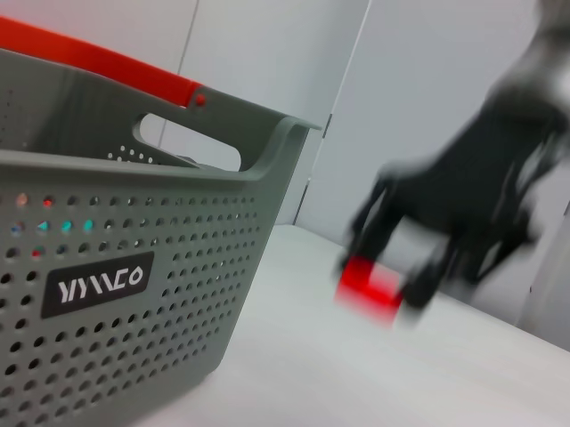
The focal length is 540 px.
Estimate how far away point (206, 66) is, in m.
0.636
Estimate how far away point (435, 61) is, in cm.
86.7
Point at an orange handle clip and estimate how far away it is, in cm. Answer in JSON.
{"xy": [98, 64], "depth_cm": 47.2}
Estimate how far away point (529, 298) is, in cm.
82.6
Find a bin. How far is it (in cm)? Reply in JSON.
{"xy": [126, 232], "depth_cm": 24.0}
